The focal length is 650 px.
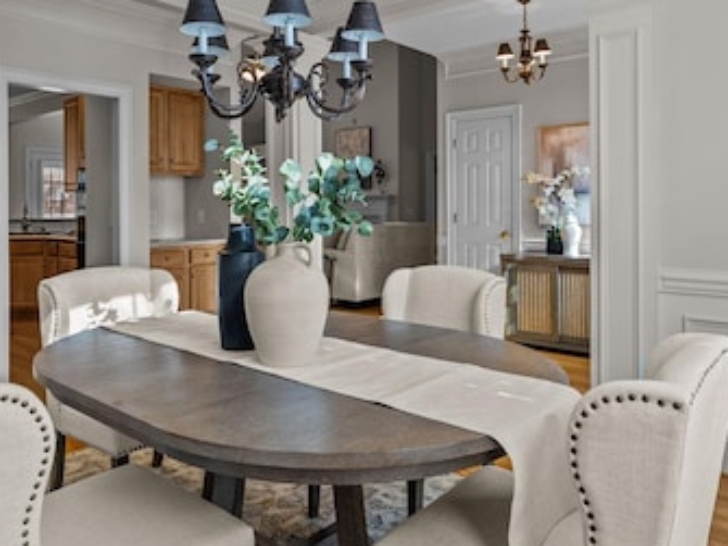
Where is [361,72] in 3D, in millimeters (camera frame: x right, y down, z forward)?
(-5, -665, 2109)

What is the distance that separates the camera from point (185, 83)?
5571mm

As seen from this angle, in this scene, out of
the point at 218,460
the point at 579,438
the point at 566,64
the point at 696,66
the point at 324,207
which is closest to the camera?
the point at 579,438

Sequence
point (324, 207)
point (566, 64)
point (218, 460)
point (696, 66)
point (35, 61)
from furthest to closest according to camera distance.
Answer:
1. point (566, 64)
2. point (35, 61)
3. point (696, 66)
4. point (324, 207)
5. point (218, 460)

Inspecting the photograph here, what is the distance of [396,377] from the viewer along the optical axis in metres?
1.70

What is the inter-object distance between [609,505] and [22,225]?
8.25 meters

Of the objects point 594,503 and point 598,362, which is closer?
point 594,503

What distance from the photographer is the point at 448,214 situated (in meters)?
6.73

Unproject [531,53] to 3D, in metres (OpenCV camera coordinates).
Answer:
(1.26, -1.66, 4.74)

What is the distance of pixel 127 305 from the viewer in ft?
9.19

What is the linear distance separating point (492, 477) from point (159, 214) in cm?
567

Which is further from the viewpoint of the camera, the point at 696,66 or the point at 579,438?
the point at 696,66

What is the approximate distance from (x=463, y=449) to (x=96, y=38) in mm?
4268

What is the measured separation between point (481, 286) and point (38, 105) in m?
6.53

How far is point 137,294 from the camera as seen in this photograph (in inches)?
112

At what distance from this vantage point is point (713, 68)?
8.87 ft

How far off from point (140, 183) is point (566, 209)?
11.5ft

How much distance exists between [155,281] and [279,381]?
142cm

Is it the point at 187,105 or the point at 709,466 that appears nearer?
the point at 709,466

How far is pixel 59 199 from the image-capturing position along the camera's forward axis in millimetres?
8584

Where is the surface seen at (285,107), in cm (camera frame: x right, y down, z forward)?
(-26, -55, 212)

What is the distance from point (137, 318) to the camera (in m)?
2.64

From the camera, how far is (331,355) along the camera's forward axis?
195 centimetres
